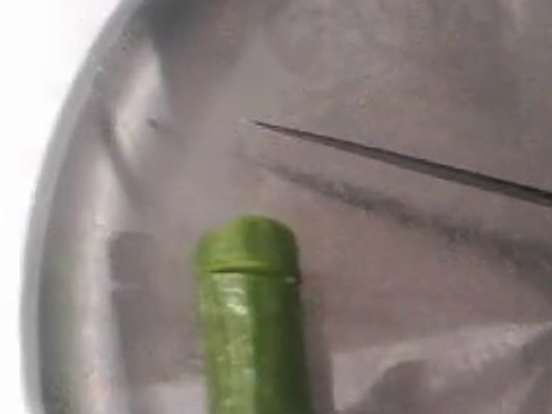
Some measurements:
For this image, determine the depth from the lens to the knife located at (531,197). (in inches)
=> About 9.7in
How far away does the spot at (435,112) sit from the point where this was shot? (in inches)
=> About 9.9in
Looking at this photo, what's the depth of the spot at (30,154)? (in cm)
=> About 25.2cm
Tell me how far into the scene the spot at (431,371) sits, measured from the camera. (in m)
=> About 0.235m
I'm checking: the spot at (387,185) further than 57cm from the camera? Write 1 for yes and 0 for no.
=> 0
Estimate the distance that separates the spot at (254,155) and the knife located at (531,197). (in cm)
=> About 7.2cm
